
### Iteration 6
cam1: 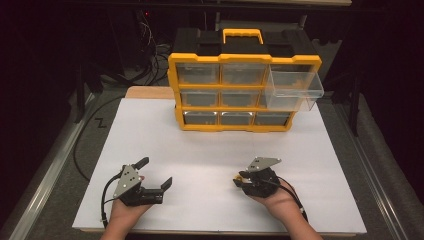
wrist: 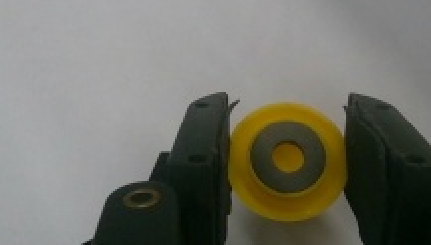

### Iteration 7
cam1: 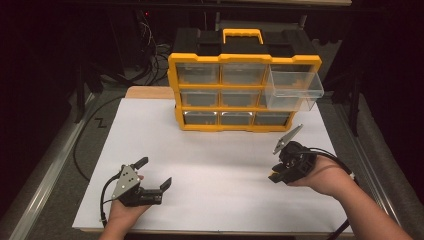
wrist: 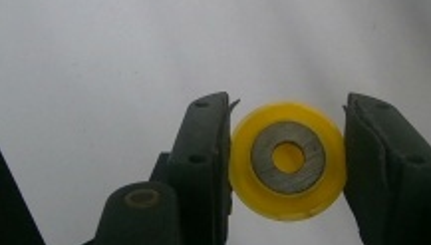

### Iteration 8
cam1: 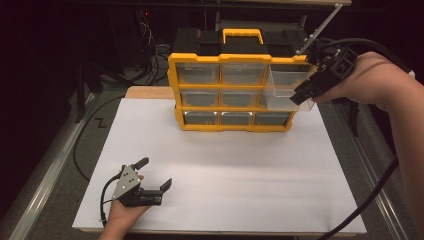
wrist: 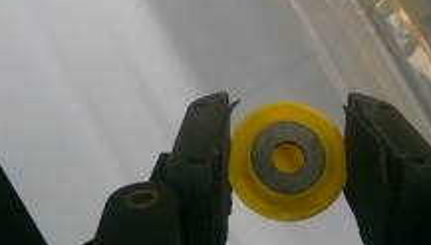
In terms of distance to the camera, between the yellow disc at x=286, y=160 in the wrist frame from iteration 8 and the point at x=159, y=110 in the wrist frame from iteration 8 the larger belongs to the point at x=159, y=110 in the wrist frame from iteration 8.
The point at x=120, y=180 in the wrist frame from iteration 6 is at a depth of 5.2in.
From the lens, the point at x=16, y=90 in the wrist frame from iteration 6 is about 5.9in away.
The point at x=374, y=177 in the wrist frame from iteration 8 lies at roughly 3.1in from the camera.
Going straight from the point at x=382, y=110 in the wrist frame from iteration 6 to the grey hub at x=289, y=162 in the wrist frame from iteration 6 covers 0.9in.
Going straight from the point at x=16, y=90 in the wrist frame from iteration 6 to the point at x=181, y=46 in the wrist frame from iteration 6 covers 2.2in.
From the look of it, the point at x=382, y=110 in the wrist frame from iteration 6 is 3.4in from the camera.
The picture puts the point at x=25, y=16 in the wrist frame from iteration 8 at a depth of 16.6in.
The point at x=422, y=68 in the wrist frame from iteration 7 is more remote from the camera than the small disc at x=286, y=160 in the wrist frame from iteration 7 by 3.9in.
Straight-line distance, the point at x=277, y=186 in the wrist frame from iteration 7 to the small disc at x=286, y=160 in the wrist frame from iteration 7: 0.2in.
